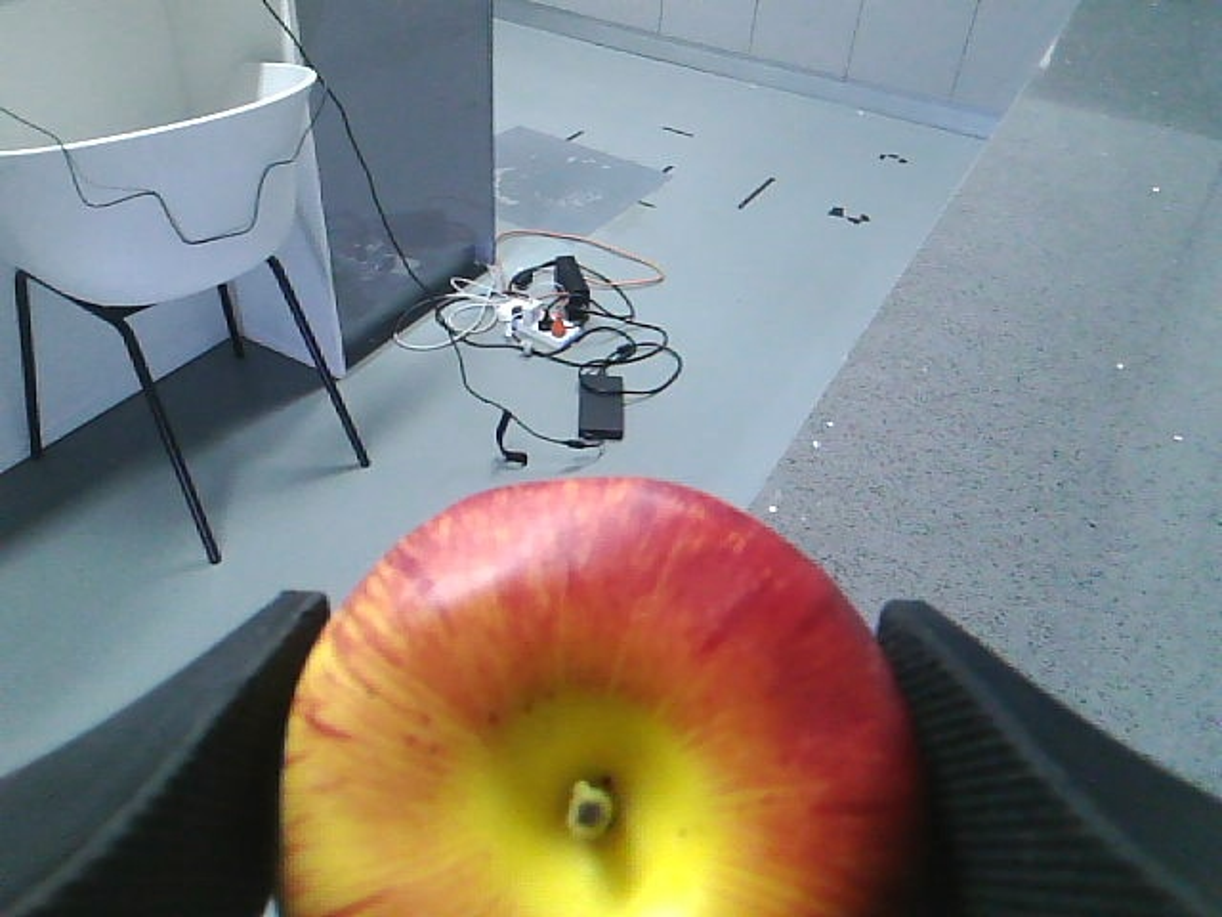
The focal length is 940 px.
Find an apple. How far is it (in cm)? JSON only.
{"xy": [596, 698], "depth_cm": 9.5}
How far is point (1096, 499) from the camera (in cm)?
71.9
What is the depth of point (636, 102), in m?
3.610
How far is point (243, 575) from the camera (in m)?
1.707
